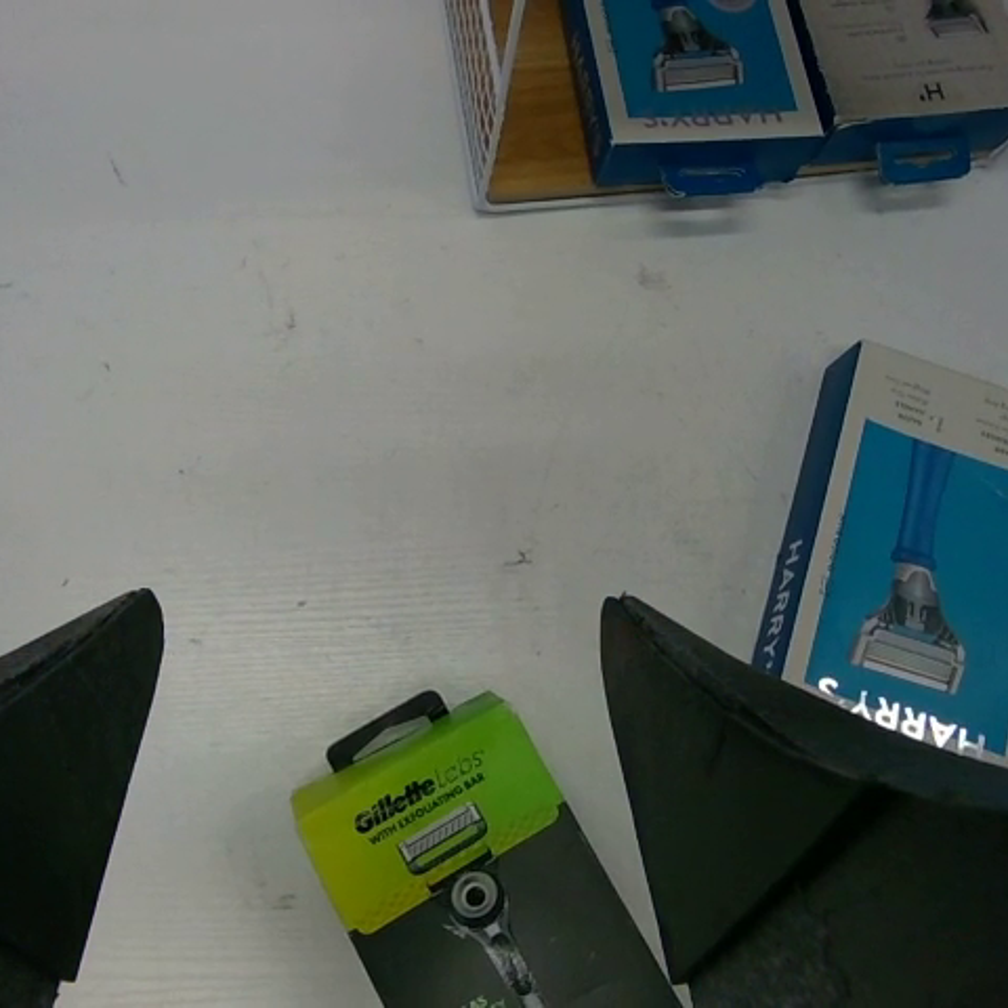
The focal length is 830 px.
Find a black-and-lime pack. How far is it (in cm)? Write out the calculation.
Pixel: (465, 880)
Edges: (361, 954), (580, 831)
Apparent size = √((580 − 361)² + (954 − 831)²) = 251 px
True size ≈ 9.5 cm
Depth = focal length × true size ÷ apparent size = 830 × 9.5 ÷ 251 = 31.4 cm
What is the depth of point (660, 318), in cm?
43.8
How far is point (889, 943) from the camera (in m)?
0.063
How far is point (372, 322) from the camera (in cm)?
43.2
